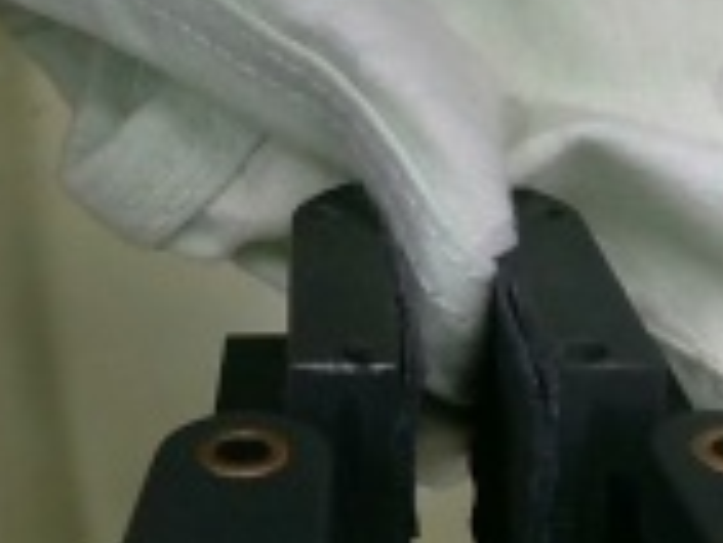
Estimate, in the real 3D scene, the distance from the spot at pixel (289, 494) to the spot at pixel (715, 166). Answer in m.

0.050 m

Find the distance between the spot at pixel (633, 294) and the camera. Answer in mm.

99 mm

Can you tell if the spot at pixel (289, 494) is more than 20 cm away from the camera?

No

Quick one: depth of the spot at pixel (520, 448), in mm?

80 mm

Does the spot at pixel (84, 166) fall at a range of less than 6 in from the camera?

Yes

